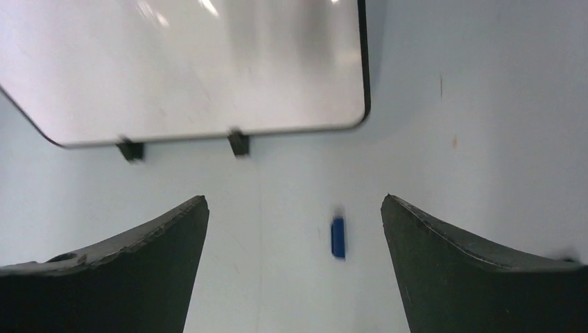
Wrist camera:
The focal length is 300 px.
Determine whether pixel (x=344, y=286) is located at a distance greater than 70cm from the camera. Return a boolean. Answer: False
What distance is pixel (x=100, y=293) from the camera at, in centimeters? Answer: 6.7cm
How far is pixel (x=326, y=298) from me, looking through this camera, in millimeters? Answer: 309mm
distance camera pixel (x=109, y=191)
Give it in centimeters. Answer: 40.2cm
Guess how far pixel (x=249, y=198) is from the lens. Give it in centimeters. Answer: 34.4cm
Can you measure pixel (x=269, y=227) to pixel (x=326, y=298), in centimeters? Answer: 9.5cm
